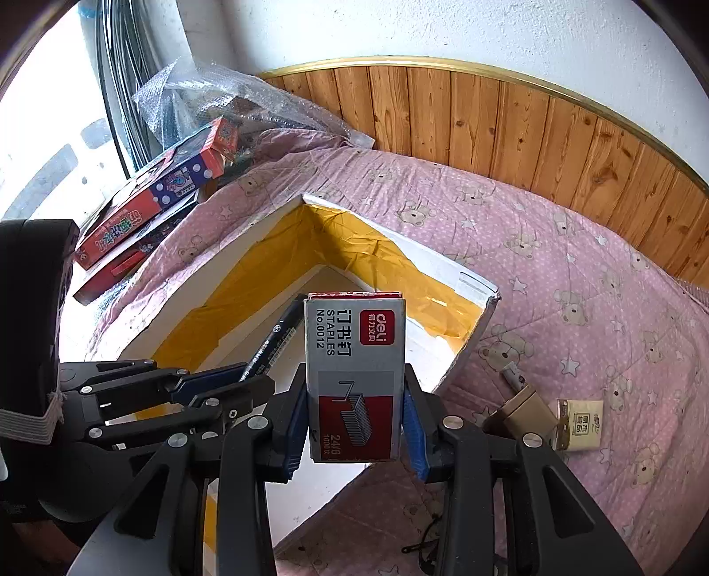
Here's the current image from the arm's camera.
Determine the physical width of the staple box @ (355, 376).
[A] 1.4 inches
[B] 2.3 inches
=> [A]
How much distance lies between the staple box @ (355, 376) and the pink quilt @ (576, 248), point to point?
[A] 10.8 inches
[B] 17.8 inches
[C] 4.0 inches
[D] 6.5 inches
=> [B]
Need depth of the staple box @ (355, 376) from the camera.
[A] 3.9 inches
[B] 2.3 inches
=> [A]
